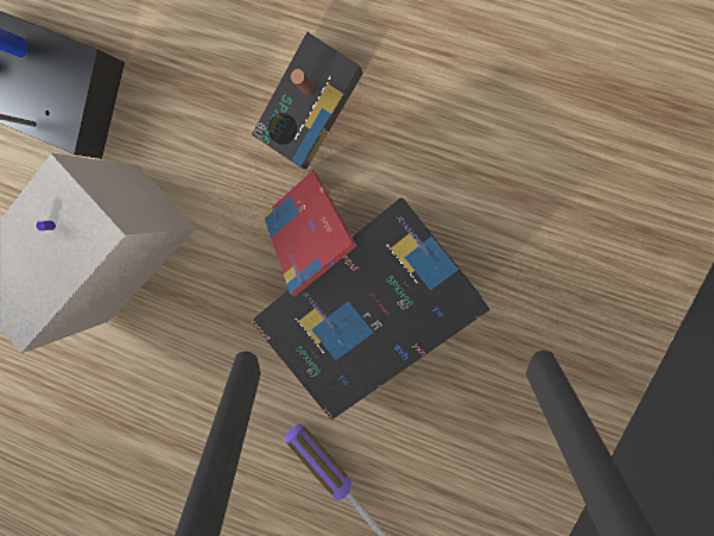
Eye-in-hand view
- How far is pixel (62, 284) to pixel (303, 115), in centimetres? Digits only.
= 20.3
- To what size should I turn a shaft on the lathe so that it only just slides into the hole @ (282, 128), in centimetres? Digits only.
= 2.3
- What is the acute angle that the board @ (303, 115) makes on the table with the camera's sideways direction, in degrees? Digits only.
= 57
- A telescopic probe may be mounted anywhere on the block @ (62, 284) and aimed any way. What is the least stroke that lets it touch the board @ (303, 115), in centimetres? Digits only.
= 9.2
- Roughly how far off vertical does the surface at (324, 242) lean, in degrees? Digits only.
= 48
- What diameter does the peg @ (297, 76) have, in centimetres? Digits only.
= 0.9
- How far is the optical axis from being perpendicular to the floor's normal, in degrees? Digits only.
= 77
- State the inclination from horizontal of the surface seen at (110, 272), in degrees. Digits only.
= 90
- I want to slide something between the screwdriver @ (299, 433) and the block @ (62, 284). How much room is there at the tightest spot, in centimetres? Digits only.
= 18.1
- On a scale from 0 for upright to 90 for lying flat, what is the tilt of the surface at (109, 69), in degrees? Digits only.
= 0
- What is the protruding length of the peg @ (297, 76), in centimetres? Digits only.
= 2.8
